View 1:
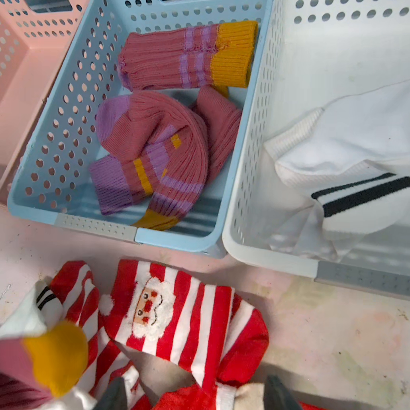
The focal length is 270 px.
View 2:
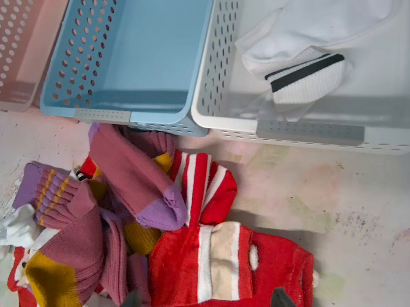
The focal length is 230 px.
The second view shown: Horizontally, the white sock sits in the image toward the right.
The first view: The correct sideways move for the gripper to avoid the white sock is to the left.
